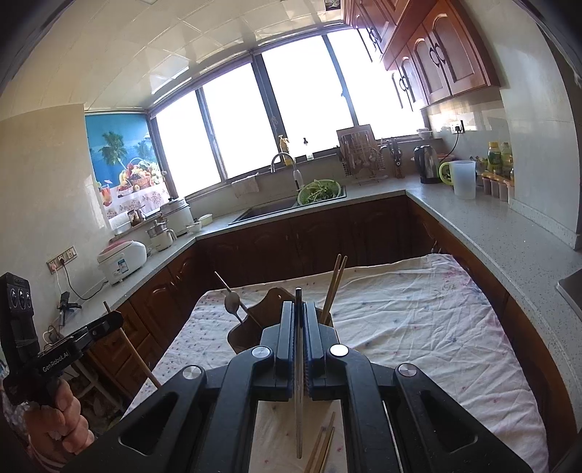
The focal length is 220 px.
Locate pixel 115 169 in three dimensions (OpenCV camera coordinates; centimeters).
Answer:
(-162.9, -72.4, 143.6)

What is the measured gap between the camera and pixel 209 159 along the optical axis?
6.598 feet

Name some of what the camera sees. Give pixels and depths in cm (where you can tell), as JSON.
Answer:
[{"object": "wooden utensil holder", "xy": [255, 328], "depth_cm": 35.2}, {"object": "white dotted cloth", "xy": [418, 320], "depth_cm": 38.9}, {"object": "thin metal utensil", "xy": [299, 382]}]

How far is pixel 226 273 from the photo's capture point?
1598mm

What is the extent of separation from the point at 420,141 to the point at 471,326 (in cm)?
166.8

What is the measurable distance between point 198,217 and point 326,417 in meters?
2.18

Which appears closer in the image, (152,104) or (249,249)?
(249,249)

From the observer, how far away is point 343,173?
5.381ft

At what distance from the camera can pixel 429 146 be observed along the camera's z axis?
1037 mm

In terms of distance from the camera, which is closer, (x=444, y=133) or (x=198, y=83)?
(x=444, y=133)

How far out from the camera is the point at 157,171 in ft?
6.54

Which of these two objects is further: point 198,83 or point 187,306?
point 198,83

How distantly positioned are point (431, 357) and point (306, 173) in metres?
1.62

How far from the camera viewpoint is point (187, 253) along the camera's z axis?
4.650 ft

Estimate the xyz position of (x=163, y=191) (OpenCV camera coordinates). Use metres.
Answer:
(-1.431, -0.630, 2.063)

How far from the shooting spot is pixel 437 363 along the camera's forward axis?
28.5 centimetres

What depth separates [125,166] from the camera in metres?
1.55

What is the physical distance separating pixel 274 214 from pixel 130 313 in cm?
102.4
